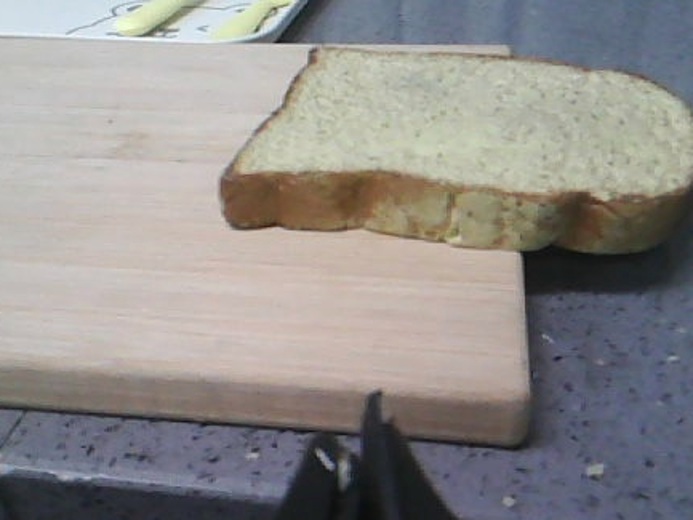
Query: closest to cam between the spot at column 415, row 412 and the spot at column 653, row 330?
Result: spot at column 415, row 412
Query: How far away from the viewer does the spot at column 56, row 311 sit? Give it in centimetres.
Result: 21.1
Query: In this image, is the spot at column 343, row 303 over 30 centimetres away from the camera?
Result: no
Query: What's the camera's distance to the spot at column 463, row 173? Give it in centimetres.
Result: 23.4
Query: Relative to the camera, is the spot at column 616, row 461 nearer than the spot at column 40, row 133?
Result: yes
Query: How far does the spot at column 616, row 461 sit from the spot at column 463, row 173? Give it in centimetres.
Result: 9.3
